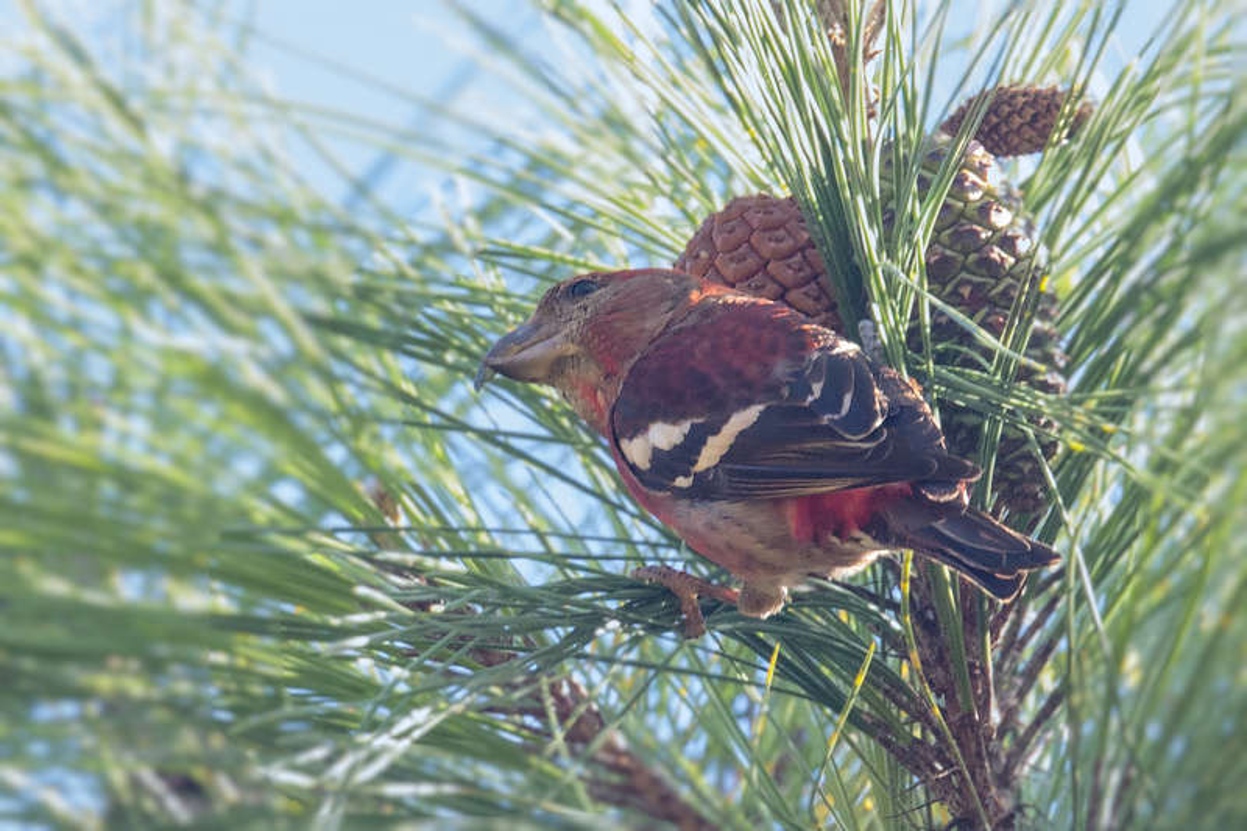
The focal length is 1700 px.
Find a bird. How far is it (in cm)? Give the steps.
Location: (756, 437)
Edge pixels: (532, 315), (1023, 582)
Span in the image = √((1023 − 532)² + (582 − 315)²) = 559 px
Real span ≈ 14.3 cm
Depth = focal length × real span / span in the image = 1700 × 14.3 / 559 = 43.5 cm
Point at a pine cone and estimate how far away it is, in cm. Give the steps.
Location: (985, 295)
Edge pixels: (945, 136), (1026, 513)
Span in the image = √((1026 − 945)² + (513 − 136)²) = 386 px
Real span ≈ 8.9 cm
Depth = focal length × real span / span in the image = 1700 × 8.9 / 386 = 39.2 cm
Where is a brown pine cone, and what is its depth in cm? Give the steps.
Location: (1018, 119)
Edge pixels: (940, 128), (1093, 109)
Span in the image = √((1093 − 940)² + (128 − 109)²) = 154 px
Real span ≈ 3.8 cm
Depth = focal length × real span / span in the image = 1700 × 3.8 / 154 = 41.9 cm
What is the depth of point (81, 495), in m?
0.28
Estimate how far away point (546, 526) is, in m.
0.47
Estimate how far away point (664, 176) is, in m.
0.47
